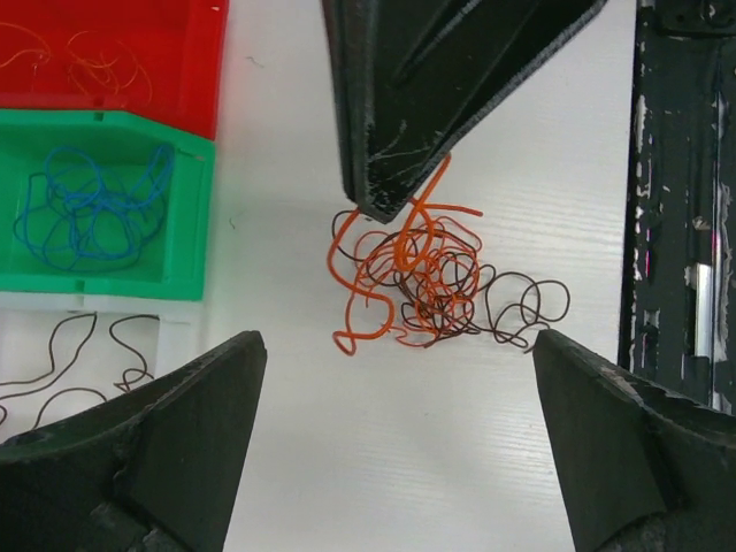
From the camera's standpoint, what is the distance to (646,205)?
369 mm

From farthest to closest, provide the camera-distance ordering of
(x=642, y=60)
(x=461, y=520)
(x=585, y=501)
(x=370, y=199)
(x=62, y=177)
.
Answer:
(x=62, y=177), (x=642, y=60), (x=461, y=520), (x=370, y=199), (x=585, y=501)

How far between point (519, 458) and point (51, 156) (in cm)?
42.0

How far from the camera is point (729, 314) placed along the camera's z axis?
0.352 metres

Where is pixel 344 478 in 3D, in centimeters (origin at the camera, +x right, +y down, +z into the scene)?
(-1.7, 15.1, 37.2)

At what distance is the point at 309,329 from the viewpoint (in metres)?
0.387

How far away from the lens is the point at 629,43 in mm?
385

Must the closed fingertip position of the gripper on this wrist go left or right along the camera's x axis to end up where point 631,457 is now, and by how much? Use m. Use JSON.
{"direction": "right", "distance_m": 0.036}

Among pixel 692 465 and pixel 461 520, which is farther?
pixel 461 520

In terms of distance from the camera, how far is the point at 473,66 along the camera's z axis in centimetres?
11.9

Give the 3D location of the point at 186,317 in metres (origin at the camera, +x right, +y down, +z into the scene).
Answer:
(-0.128, 0.030, 0.364)

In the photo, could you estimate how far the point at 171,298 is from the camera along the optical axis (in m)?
0.354

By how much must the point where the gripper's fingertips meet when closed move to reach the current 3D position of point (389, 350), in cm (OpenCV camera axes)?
(0.8, 3.7, 23.0)

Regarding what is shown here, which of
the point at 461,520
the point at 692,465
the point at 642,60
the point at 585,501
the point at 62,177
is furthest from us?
the point at 62,177

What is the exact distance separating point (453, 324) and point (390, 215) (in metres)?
0.253

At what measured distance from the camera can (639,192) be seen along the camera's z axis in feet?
1.218

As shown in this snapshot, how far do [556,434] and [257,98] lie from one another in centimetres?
37.1

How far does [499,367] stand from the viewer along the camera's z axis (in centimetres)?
36.8

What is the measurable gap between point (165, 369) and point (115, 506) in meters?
0.299

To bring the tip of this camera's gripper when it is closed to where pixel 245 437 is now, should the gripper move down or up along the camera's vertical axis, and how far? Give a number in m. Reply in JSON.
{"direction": "down", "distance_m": 0.024}

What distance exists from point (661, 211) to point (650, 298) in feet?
0.226

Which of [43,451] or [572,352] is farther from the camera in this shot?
[572,352]

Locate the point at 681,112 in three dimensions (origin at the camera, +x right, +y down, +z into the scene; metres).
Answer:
(0.248, -0.130, 0.373)

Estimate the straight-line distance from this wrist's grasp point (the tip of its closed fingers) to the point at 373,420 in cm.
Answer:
24.2

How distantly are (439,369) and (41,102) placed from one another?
0.329m

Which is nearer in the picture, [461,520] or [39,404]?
[461,520]

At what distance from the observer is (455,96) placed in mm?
122
